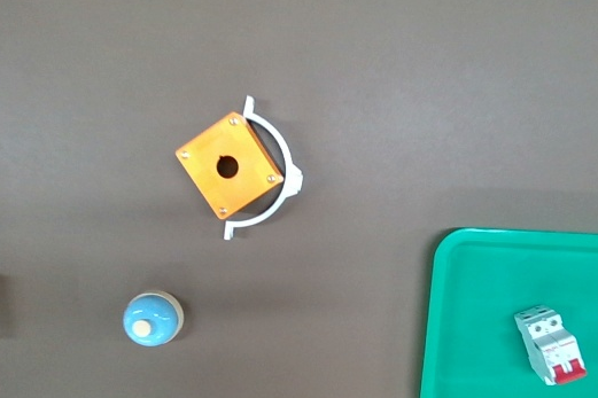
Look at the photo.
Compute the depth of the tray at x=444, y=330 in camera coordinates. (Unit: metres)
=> I'd say 0.522 m.
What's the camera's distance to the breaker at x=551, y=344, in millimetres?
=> Its depth is about 454 mm.
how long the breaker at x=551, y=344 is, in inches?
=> Roughly 3.4 in at its longest.
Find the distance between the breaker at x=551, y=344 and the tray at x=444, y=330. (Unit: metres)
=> Best guess: 0.115 m.
